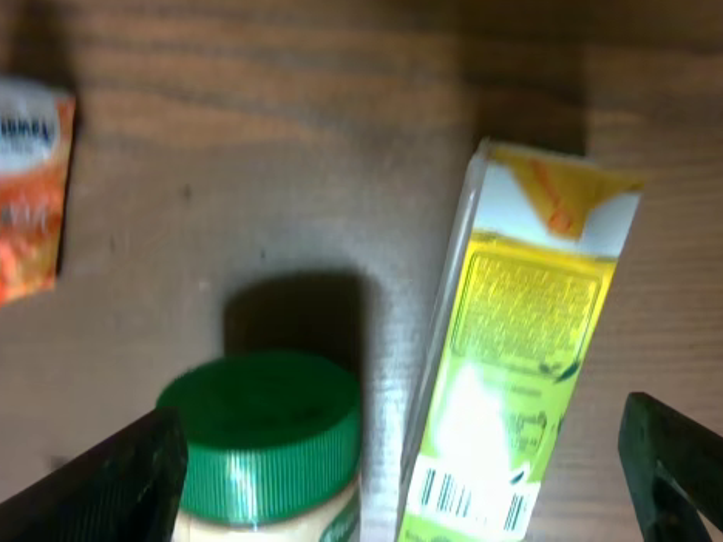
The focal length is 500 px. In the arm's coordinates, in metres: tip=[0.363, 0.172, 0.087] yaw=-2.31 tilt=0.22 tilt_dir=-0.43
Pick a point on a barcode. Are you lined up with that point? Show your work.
Barcode: pixel (481, 508)
Where the gripper would land: (410, 299)
Error right in the image: about 0.023 m
Error up in the image: about -0.046 m
Image right, in the arm's axes = (cos(yaw), sin(yaw)) = (cos(-2.31), sin(-2.31)) = (-0.674, -0.739)
Image up, in the arm's axes = (-sin(yaw), cos(yaw)) = (0.739, -0.674)
Move = error right * image right + error up * image up = 0.023 * (-0.674, -0.739) + (-0.046) * (0.739, -0.674) = (-0.049, 0.014) m
Goal = tip + move = (0.363, 0.172) + (-0.049, 0.014) = (0.314, 0.186) m
Distance to move = sqrt((-0.049)^2 + 0.014^2) = 0.051 m
Lined up (within 0.02 m)? 0.051 >= 0.02, so no
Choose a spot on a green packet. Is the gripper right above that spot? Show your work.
Green packet: pixel (546, 209)
Where the gripper would land: (410, 299)
Error right in the image: about 0.034 m
Error up in the image: about 0.041 m
Image right, in the arm's axes = (cos(yaw), sin(yaw)) = (cos(-2.31), sin(-2.31)) = (-0.674, -0.739)
Image up, in the arm's axes = (-sin(yaw), cos(yaw)) = (0.739, -0.674)
Move = error right * image right + error up * image up = 0.034 * (-0.674, -0.739) + 0.041 * (0.739, -0.674) = (0.007, -0.053) m
Goal = tip + move = (0.363, 0.172) + (0.007, -0.053) = (0.370, 0.119) m
Distance to move = sqrt(0.007^2 + (-0.053)^2) = 0.053 m
Lined up (within 0.02 m)? 0.053 >= 0.02, so no
